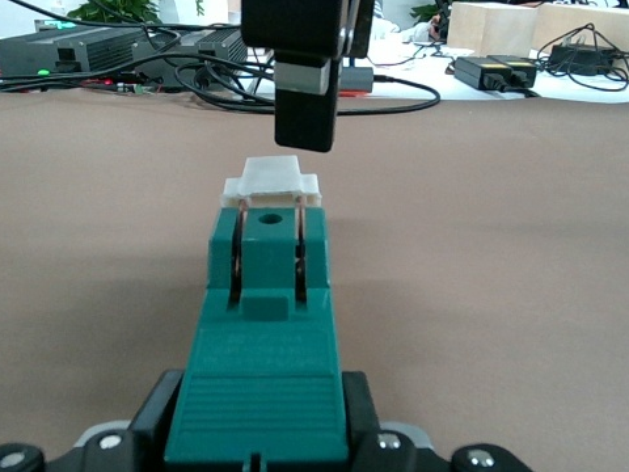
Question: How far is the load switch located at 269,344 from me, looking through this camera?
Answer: 5.8 in.

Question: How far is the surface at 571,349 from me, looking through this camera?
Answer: 7.8 in.

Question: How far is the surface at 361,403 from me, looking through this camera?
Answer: 5.5 in.

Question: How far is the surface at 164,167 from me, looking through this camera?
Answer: 14.7 in.

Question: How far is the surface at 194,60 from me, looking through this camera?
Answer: 23.6 in.

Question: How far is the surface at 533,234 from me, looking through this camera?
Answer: 11.3 in.

